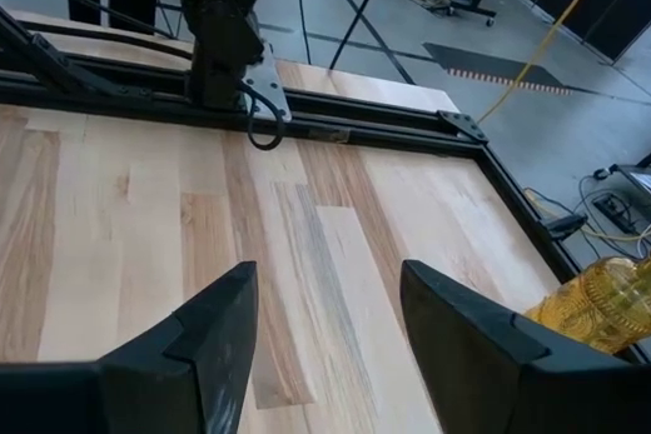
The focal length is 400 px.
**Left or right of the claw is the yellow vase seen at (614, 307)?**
From what I can see, right.

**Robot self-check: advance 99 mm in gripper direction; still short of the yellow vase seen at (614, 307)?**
Yes.

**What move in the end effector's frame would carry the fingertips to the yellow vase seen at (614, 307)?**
Move the gripper 244 mm to the right, 126 mm down and 173 mm forward.

